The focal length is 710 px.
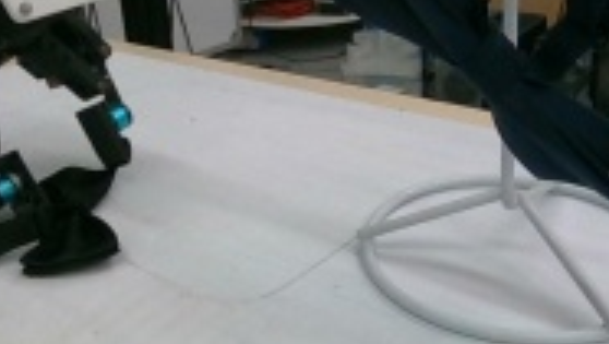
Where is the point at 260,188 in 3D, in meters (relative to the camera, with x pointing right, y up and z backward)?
(-0.026, -0.009, -0.407)

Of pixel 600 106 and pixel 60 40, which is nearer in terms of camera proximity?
pixel 60 40

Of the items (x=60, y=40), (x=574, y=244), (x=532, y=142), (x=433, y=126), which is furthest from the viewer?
(x=433, y=126)

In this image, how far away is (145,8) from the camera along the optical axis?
1.51 metres

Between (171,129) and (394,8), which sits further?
(171,129)

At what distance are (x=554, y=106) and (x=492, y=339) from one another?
0.10m

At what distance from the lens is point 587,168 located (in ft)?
0.78

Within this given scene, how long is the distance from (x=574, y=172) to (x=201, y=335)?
15.4 centimetres

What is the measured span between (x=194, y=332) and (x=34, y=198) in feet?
0.41

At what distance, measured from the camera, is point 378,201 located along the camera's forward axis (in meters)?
0.39

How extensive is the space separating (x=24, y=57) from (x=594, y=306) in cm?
30.0

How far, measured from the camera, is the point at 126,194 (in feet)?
1.34

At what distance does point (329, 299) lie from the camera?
31.0 centimetres

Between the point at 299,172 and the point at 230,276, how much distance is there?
0.370 ft

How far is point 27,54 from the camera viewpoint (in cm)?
37.4

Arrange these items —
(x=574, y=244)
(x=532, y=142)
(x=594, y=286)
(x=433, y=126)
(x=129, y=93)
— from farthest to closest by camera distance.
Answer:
(x=129, y=93) → (x=433, y=126) → (x=574, y=244) → (x=594, y=286) → (x=532, y=142)

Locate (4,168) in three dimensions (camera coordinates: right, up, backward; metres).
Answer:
(-0.152, 0.002, -0.350)

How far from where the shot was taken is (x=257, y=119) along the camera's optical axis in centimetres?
50.8

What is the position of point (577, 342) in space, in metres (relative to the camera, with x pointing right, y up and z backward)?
(0.100, -0.062, -0.277)

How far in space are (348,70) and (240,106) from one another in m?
2.27

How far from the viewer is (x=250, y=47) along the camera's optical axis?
3040 mm

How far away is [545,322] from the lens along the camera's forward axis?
290 mm

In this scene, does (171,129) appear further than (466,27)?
Yes
